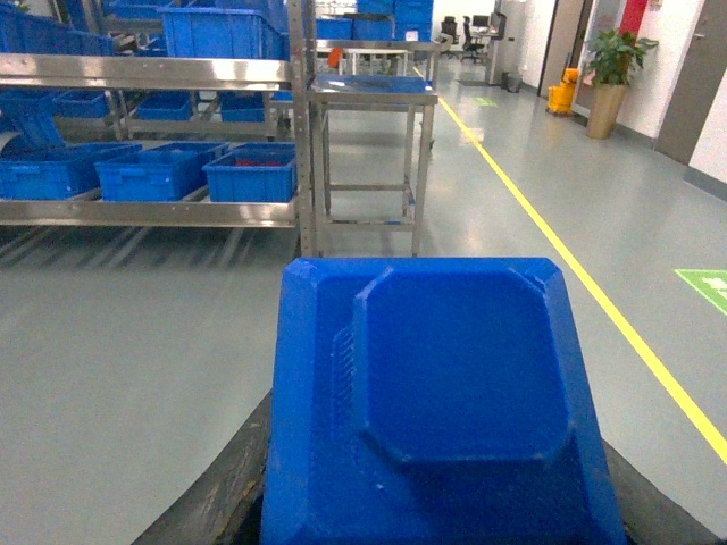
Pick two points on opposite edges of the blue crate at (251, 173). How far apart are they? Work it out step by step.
True size ≈ 36.5 cm
Edges: (206, 173), (294, 173)
Apparent size = 294 − 206 = 88 px
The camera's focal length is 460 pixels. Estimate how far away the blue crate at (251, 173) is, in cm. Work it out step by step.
Distance from the camera = focal length × true size ÷ apparent size = 460 × 36.5 ÷ 88 = 190.8 cm
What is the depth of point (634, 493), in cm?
6.8
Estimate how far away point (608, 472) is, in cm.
6.8
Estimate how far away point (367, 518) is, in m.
0.059
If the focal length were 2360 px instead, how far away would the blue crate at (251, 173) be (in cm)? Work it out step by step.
Distance from the camera = focal length × true size ÷ apparent size = 2360 × 36.5 ÷ 88 = 978.9 cm
